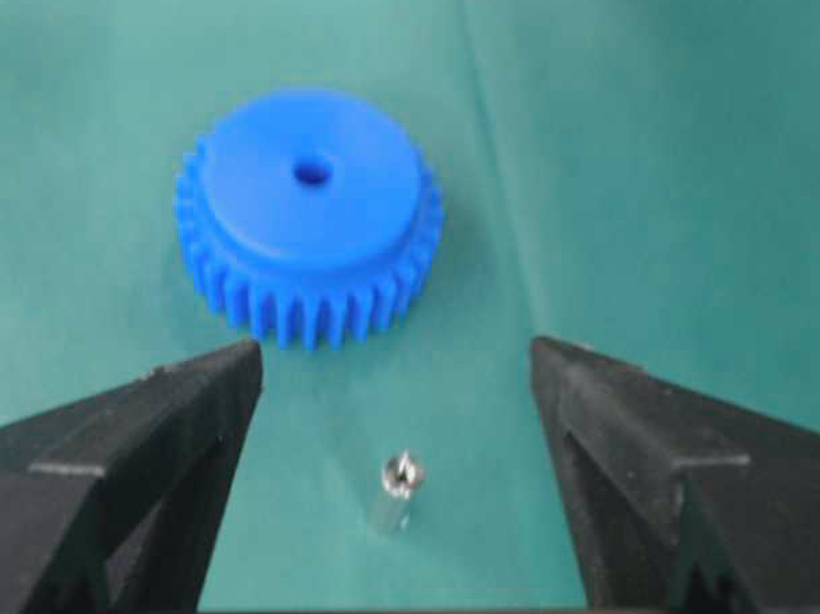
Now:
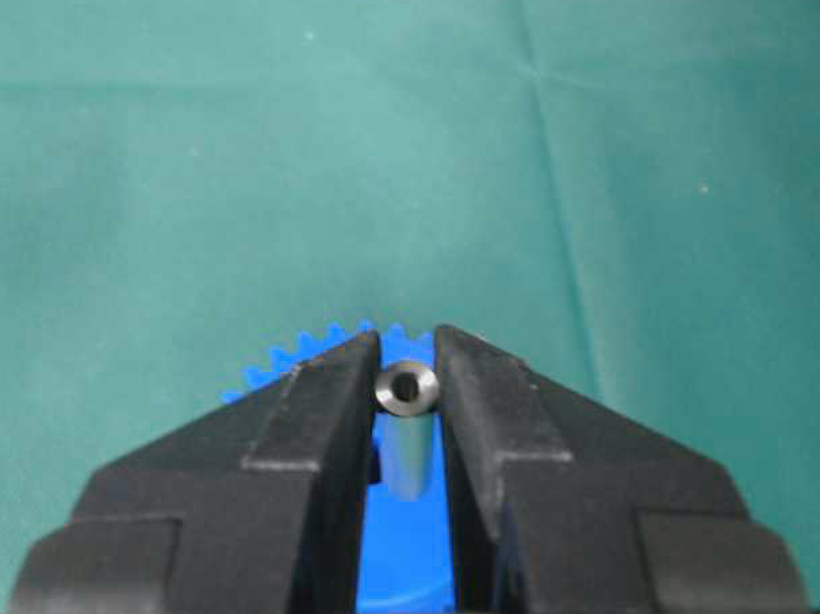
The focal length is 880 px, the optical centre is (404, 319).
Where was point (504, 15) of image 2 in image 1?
out of view
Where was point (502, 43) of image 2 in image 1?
out of view
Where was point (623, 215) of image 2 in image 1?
[524, 54]
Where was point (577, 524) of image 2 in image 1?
on the gripper
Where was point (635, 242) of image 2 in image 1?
[533, 74]
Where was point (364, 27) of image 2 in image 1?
out of view
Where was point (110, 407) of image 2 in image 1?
[105, 168]
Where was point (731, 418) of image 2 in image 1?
[605, 198]
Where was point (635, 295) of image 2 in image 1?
[532, 110]
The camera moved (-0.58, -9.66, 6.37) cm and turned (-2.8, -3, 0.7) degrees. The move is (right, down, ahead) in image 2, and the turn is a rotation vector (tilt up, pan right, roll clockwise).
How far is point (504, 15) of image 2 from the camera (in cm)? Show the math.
Same point in image 1: out of view, so can't triangulate
Estimated depth ≈ 34.2 cm
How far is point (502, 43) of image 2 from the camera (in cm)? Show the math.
Same point in image 1: out of view, so can't triangulate
Estimated depth ≈ 33.6 cm
